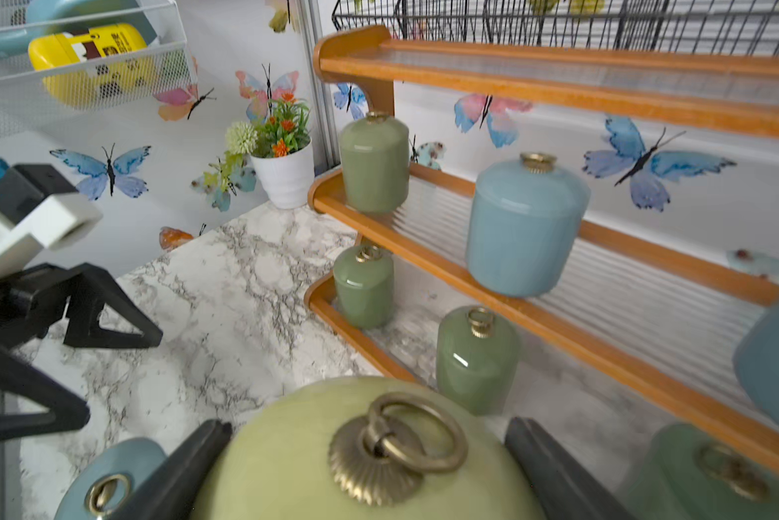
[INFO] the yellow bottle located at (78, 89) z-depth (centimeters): 40
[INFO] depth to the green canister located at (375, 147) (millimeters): 321
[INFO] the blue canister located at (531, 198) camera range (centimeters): 21
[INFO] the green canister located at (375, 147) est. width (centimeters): 7
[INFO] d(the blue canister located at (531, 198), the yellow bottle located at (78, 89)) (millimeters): 508
